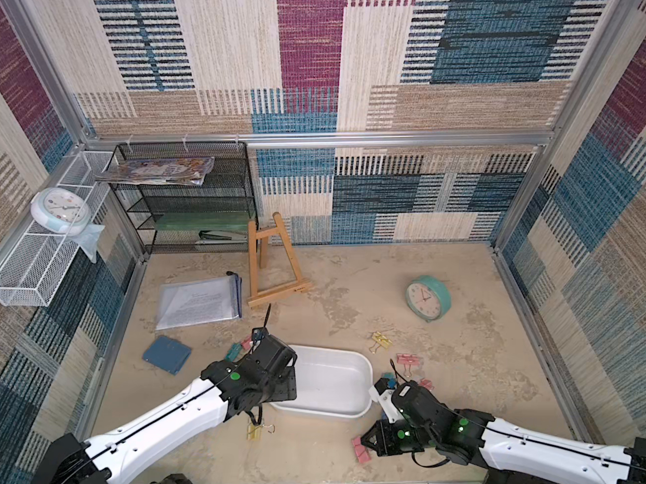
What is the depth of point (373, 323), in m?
1.039
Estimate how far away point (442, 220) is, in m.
1.203
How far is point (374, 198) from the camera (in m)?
1.126
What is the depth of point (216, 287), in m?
1.124
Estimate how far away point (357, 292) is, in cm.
111.7
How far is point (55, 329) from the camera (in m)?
0.846
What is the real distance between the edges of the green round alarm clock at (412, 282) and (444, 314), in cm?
11.9
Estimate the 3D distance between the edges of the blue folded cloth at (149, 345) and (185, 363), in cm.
11.1
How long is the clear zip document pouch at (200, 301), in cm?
24.7
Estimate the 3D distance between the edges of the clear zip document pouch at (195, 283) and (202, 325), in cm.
14.1
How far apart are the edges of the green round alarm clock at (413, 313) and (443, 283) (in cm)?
12.9
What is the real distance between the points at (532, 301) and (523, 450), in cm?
69.6
